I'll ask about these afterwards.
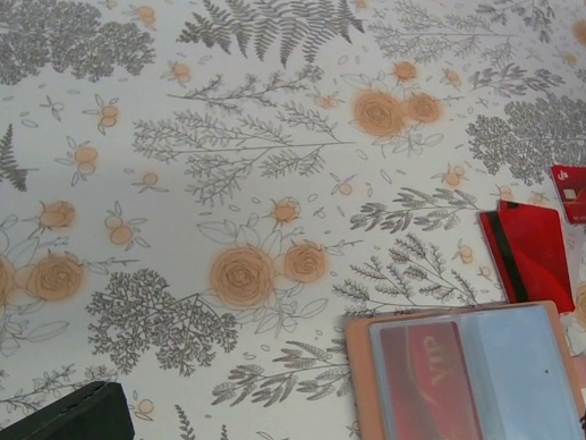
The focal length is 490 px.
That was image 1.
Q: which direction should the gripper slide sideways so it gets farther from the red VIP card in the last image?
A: left
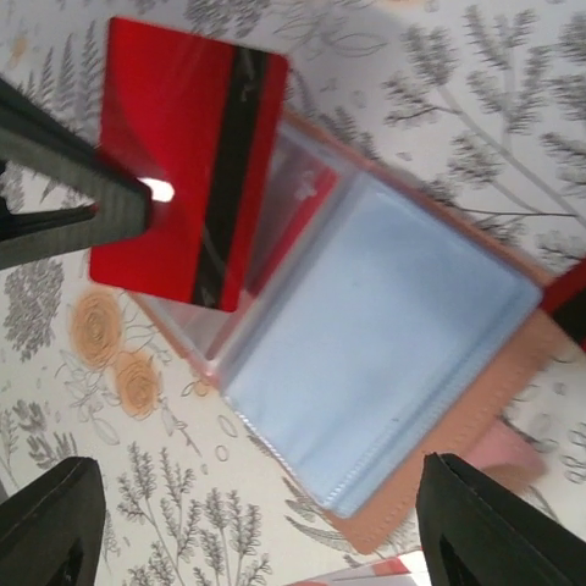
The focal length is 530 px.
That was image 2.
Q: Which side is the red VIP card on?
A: left
